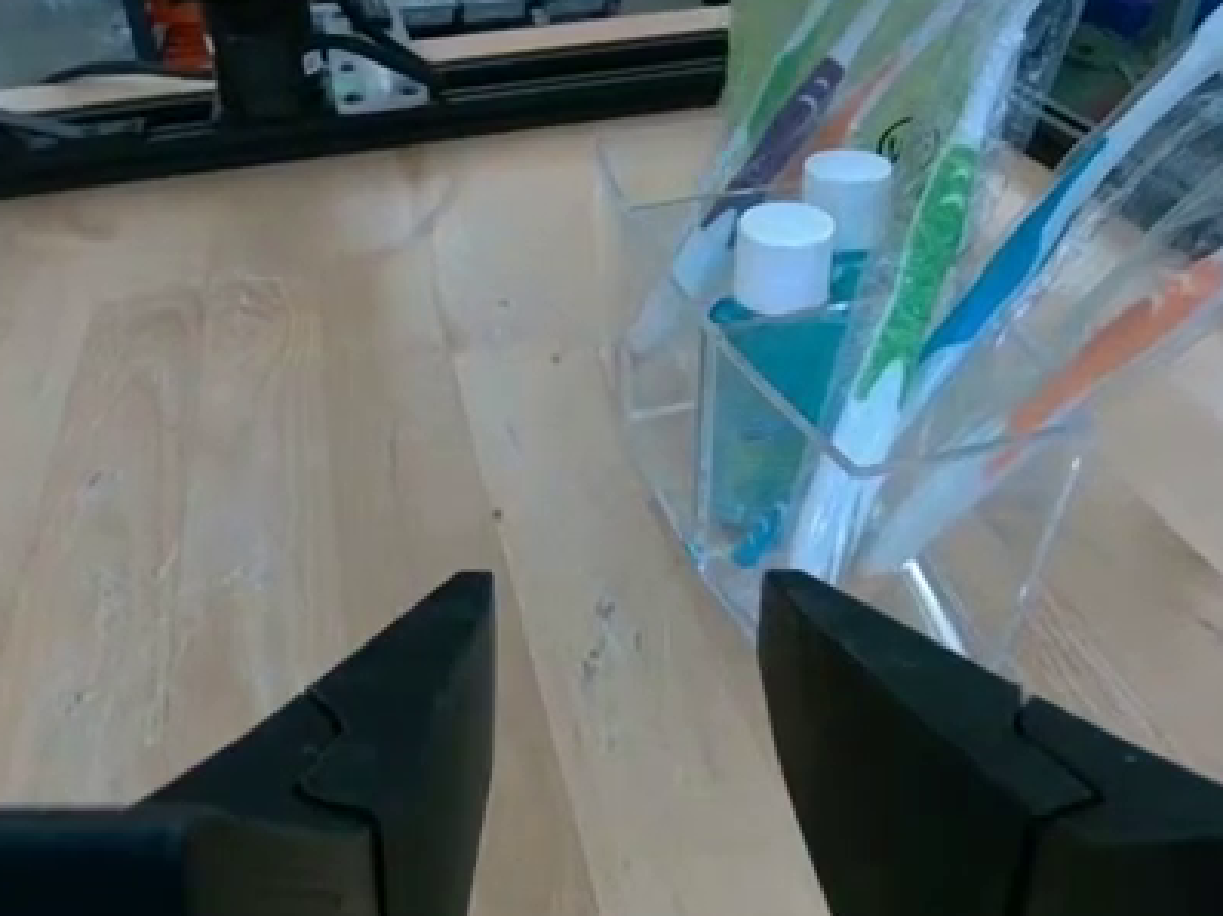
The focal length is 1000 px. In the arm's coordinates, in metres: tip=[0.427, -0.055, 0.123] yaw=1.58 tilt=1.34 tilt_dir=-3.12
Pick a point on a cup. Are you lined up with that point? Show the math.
Cup: pixel (874, 477)
Spot straight below the gripper: below the image
Gap right in the image ≈ 0.063 m
Gap up in the image ≈ 0.101 m
Image right, in the arm's axes = (cos(yaw), sin(yaw)) = (cos(1.58), sin(1.58)) = (-0.009, 1.000)
Image up, in the arm's axes = (-sin(yaw), cos(yaw)) = (-1.000, -0.009)
Move = gap right × image right + gap up × image up = 0.063 × (-0.009, 1.000) + 0.101 × (-1.000, -0.009) = (-0.102, 0.062) m
Goal = tip + move = (0.427, -0.055) + (-0.102, 0.062) = (0.325, 0.007) m
Length of the move = √((-0.102)² + 0.062²) = 0.119 m
Lined up (within 0.02 m)? 0.119 ≥ 0.02, so no
